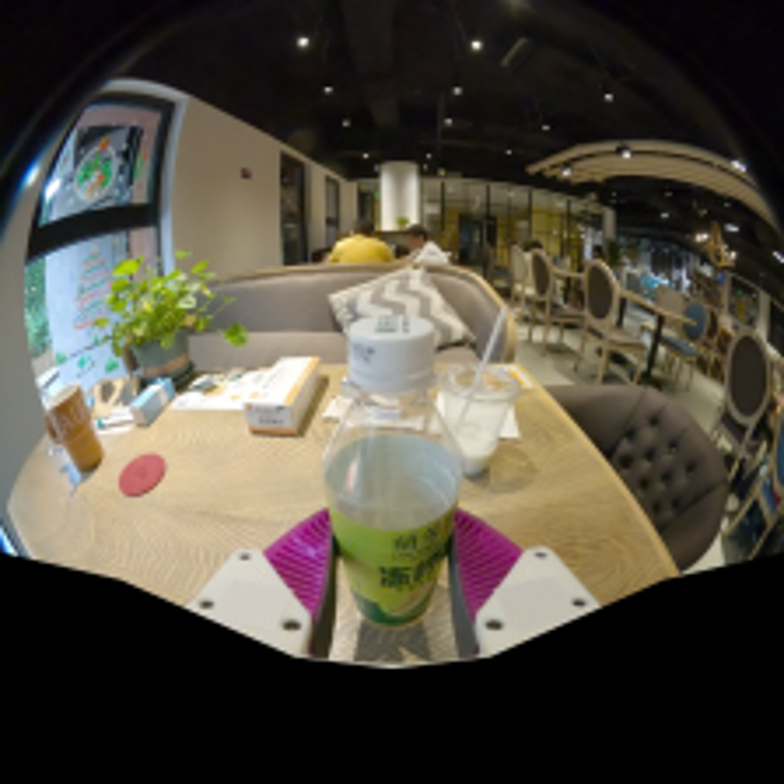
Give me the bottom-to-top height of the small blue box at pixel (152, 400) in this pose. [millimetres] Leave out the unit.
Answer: 40
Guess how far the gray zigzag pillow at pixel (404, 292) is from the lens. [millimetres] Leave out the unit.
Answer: 1244
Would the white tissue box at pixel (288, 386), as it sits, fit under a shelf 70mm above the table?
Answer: Yes.
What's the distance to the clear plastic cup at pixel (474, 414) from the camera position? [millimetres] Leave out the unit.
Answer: 295
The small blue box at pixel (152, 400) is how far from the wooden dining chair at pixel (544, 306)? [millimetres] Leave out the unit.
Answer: 3102
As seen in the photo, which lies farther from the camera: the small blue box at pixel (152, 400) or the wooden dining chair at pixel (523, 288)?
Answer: wooden dining chair
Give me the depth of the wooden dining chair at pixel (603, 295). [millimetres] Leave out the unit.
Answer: 1745
